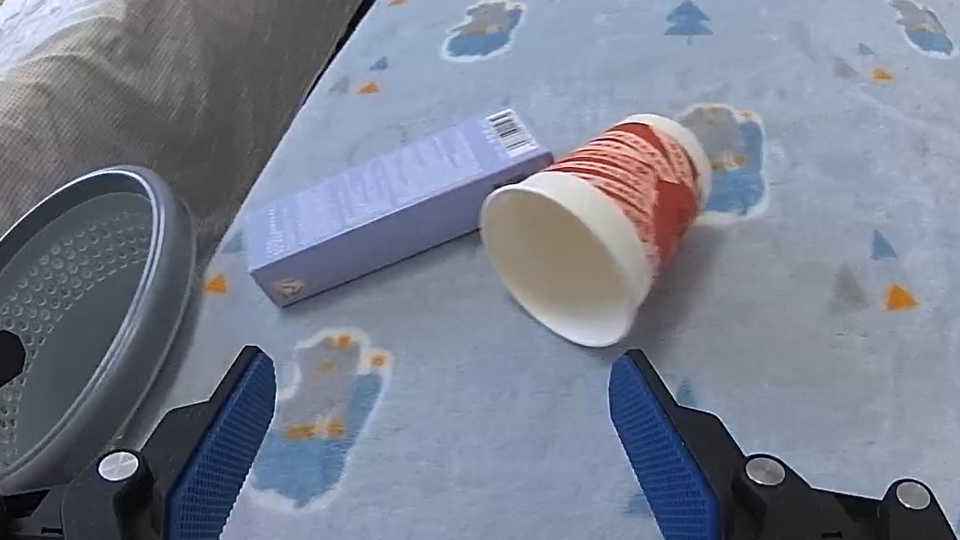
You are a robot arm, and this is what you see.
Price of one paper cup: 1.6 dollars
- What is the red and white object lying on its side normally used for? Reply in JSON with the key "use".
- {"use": "holding drinks"}
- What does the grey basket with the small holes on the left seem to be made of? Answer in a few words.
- Grey plastic
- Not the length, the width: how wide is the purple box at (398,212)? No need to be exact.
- 0.05 m
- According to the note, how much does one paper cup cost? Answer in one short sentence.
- One paper cup costs 1.6 dollars.
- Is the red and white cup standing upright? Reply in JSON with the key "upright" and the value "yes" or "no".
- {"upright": "no"}
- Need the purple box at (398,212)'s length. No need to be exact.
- 0.15 m
